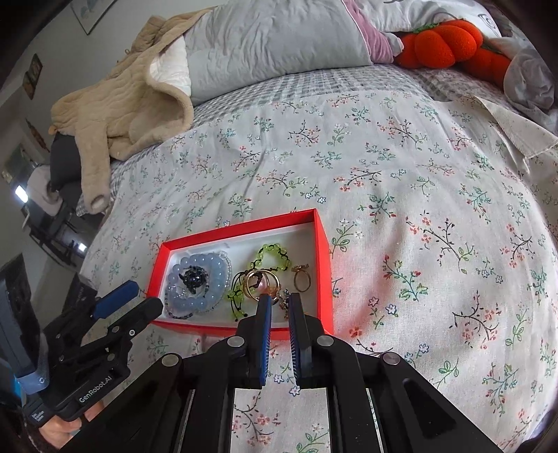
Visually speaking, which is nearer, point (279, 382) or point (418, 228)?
point (279, 382)

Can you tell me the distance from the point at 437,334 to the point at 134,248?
1.473ft

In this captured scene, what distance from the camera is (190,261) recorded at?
20.5cm

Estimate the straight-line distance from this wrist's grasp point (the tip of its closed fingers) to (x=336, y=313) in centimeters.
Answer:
6.9

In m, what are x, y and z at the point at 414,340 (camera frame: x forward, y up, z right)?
(0.137, -0.077, 0.109)

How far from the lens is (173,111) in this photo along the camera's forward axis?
21.03 inches

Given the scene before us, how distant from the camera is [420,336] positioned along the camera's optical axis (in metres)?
0.137

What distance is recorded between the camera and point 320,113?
31.3 centimetres

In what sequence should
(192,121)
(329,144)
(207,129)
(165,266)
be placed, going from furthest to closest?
(192,121)
(207,129)
(329,144)
(165,266)

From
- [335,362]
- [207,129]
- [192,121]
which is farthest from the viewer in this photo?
[192,121]

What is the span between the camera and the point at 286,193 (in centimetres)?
25.8

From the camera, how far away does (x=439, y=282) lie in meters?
0.150

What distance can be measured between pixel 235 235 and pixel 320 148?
209 mm

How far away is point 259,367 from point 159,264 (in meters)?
0.195

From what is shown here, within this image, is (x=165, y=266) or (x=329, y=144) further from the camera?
(x=329, y=144)

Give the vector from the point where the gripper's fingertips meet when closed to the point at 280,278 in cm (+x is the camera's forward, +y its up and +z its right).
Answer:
(3.6, 1.1, -0.1)

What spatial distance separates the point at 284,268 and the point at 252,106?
38.7cm

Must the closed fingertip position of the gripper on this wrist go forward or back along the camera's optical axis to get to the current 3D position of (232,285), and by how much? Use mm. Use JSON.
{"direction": "forward", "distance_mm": 48}

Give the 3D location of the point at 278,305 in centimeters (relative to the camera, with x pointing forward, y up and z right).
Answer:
(15.3, -4.3, -0.1)

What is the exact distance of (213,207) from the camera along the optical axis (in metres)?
0.294

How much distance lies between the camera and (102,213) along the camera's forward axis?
667mm

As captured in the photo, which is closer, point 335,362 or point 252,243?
point 335,362

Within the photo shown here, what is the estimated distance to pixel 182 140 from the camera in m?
0.422

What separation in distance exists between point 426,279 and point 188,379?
7.38 inches

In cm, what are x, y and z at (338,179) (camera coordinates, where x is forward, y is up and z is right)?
(24.4, 8.0, 7.0)

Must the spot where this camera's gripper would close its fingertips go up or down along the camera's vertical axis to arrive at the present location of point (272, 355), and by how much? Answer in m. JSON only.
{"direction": "down", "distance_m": 0.057}

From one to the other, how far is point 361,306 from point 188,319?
15.4cm
